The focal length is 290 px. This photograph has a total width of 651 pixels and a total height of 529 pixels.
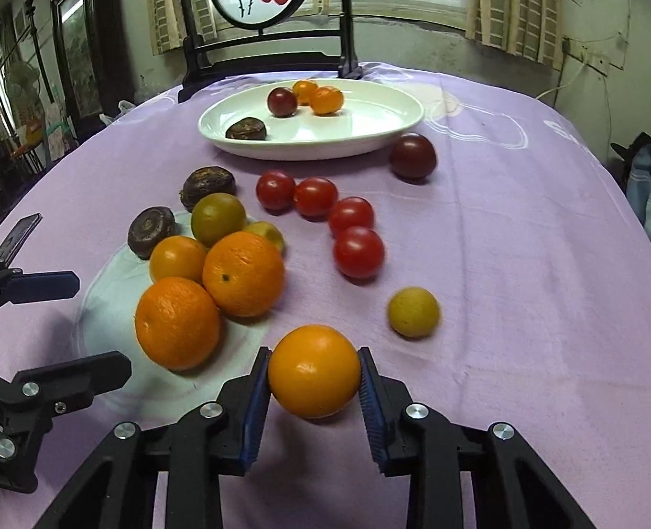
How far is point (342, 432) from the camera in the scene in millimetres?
114

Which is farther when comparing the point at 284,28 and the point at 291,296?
the point at 284,28

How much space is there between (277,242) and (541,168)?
0.298m

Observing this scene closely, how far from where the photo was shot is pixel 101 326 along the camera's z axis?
0.152 m

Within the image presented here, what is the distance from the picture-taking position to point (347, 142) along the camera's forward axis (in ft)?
0.726

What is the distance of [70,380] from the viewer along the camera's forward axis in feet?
0.238

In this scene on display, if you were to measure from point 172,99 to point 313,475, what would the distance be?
697 millimetres

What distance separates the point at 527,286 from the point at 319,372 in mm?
149

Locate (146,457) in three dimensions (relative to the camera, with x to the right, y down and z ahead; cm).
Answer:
(-4.8, 5.2, 5.6)

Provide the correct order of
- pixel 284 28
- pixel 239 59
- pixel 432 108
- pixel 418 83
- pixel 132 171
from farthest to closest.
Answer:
1. pixel 284 28
2. pixel 239 59
3. pixel 418 83
4. pixel 432 108
5. pixel 132 171

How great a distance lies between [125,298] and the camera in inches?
6.60

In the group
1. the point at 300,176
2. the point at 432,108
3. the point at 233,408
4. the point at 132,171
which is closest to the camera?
the point at 233,408

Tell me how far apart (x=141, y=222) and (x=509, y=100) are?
0.595 m

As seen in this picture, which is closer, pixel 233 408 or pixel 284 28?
pixel 233 408

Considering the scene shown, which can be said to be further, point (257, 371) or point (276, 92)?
point (276, 92)

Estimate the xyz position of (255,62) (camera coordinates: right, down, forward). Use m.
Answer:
(-0.136, -0.414, 0.485)

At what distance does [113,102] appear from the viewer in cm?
111.3

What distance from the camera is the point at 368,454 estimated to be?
0.348 feet

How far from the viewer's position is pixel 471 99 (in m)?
0.383

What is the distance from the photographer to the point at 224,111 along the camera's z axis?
33.2cm

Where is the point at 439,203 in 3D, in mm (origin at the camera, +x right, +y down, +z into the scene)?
(90, -49, 220)

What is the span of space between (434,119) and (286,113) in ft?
0.615

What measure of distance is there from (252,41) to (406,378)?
613 mm
